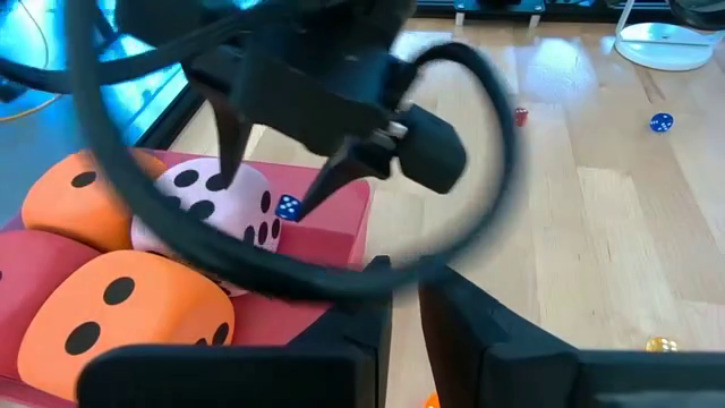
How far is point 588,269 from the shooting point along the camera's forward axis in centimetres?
29.2

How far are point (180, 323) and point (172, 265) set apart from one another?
0.04 meters

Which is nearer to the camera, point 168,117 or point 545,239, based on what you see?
point 545,239

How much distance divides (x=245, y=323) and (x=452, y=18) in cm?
57.0

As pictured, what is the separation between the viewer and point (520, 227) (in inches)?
12.71

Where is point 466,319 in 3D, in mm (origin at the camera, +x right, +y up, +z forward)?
(19, -21, 68)

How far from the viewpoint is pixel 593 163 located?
36.8 cm

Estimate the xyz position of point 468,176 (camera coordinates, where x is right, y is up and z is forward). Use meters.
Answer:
(0.102, 0.032, 0.368)

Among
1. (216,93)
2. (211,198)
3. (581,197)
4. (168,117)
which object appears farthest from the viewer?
(168,117)

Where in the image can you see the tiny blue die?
(288, 206)

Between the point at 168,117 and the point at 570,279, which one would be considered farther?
the point at 168,117

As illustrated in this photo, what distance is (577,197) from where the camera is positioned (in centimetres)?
34.1

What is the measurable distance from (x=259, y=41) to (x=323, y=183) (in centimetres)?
10.8

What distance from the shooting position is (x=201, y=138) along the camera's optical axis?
0.43 meters

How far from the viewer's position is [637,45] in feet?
1.65

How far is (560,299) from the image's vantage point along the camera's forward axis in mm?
277

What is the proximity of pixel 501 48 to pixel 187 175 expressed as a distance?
0.48m

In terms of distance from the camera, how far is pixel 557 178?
35.8 centimetres
